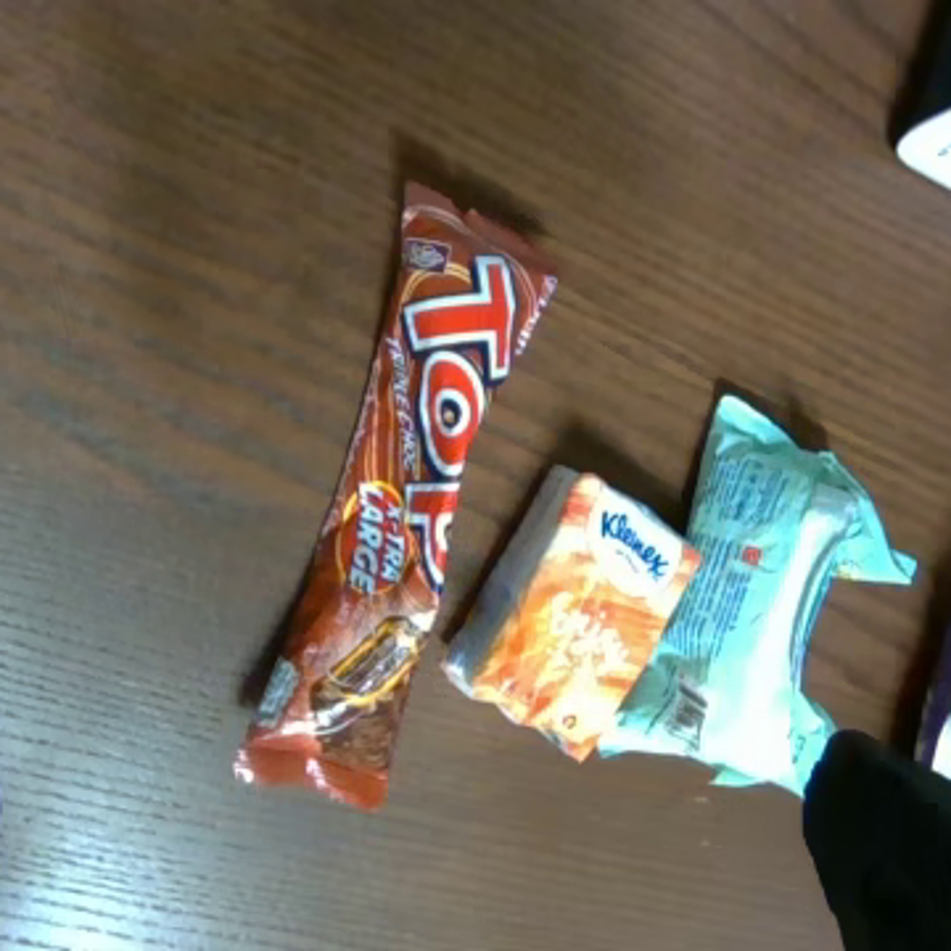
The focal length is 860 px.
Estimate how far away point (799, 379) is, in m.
0.298
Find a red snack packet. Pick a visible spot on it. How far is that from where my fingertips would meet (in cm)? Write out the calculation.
Where the fingertips would meet: pixel (386, 780), depth ≈ 9.5 cm
Red snack packet: pixel (474, 289), depth ≈ 22.6 cm
Forward = object depth − fingertip depth = 22.6 − 9.5 = 13.1 cm
Right of the fingertips ≈ 2.2 cm
Down from the fingertips ≈ -8.3 cm
Total distance = √(forward² + right² + down²) = √(13.1² + 2.2² + (-8.3)²) = 15.7 cm
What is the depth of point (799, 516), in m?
0.252
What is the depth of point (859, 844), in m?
0.086
